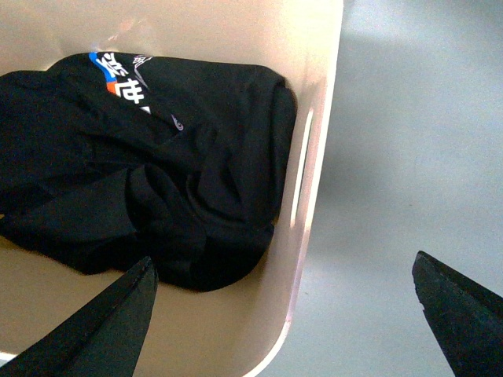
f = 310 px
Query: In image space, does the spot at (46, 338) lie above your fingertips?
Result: no
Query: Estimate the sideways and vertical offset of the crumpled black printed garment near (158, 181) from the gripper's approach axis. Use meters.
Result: 0.107 left and 0.084 down
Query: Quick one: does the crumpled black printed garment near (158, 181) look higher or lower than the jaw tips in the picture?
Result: higher
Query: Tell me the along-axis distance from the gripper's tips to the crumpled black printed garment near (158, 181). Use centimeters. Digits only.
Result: 21.4
